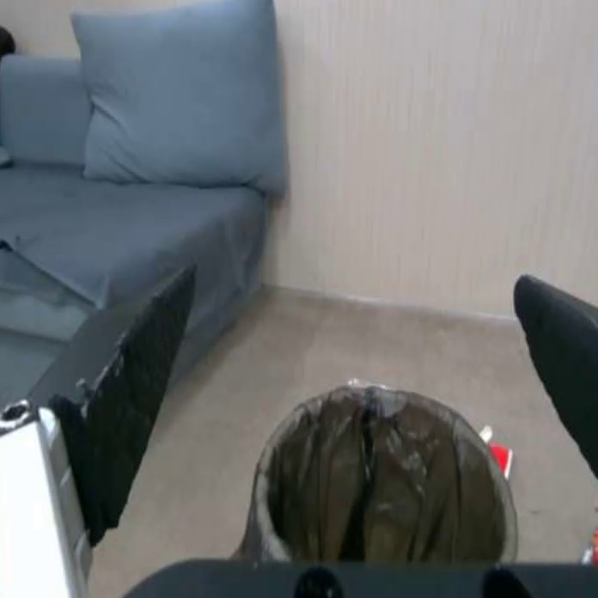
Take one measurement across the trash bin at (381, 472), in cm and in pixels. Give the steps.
Physical span: about 24.7 cm
Opposite edges: (255, 470), (503, 475)
Apparent span = sqrt((503 - 255)^2 + (475 - 470)^2) = 248 px
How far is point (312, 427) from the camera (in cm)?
49.5
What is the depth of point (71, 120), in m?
1.42
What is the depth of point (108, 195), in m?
1.18
